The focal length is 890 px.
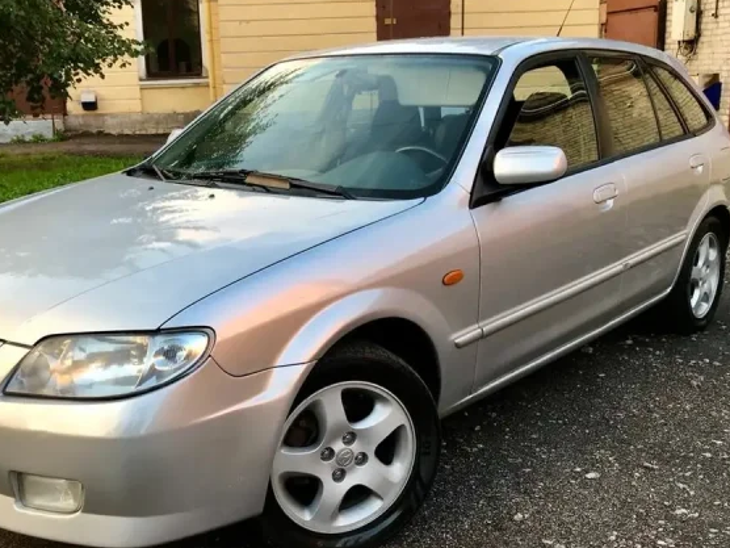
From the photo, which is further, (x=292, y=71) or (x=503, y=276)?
(x=292, y=71)

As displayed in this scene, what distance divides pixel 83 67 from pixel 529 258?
863 cm

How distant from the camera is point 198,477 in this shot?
2.26 m

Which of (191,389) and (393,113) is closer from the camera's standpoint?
(191,389)

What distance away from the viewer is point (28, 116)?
16155 millimetres

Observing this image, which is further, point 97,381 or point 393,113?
point 393,113

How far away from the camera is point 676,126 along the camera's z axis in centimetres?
451

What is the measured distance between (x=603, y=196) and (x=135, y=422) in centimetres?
231

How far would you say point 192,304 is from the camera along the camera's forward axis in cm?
230

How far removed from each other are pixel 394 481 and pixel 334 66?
190cm

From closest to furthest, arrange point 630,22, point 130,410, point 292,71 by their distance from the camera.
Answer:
point 130,410
point 292,71
point 630,22

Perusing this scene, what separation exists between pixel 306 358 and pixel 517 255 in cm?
111

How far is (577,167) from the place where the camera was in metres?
3.67

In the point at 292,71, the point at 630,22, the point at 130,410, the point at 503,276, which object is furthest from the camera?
the point at 630,22

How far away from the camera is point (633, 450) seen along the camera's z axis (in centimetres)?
350

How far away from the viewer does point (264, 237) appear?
2693 millimetres

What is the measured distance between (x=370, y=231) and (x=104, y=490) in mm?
1115

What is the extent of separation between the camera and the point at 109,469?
7.13 feet

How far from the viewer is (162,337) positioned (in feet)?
7.34

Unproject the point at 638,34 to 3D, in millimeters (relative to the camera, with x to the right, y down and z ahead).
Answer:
(4588, -4014, 15124)

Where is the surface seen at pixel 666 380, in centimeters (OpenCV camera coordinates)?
(141, 50, 422)

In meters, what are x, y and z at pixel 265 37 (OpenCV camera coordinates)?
(-1.69, -4.02, 14.99)

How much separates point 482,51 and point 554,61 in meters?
0.39
